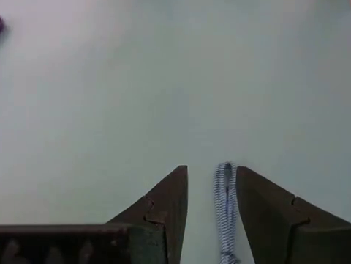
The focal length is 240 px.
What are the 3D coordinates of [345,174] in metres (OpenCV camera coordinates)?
(0.186, 0.047, 0.244)

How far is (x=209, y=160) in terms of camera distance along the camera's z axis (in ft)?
0.889

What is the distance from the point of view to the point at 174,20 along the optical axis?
0.408 meters

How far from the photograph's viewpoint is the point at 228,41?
1.211 feet

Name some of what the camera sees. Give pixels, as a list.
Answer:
- cable [225,205]

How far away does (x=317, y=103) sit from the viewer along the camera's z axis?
0.294 m

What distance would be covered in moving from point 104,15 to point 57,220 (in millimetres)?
349

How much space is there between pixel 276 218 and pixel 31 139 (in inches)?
12.78

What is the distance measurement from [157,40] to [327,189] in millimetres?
318

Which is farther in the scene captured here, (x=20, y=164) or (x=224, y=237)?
(x=20, y=164)

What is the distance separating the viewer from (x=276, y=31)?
369 mm

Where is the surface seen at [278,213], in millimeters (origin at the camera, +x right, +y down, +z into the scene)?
(29, 23, 64)

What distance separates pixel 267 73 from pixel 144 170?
0.215m

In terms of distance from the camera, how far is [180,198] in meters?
0.077

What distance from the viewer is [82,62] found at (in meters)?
0.375

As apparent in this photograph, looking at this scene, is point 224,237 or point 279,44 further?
point 279,44

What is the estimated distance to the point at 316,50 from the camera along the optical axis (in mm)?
341
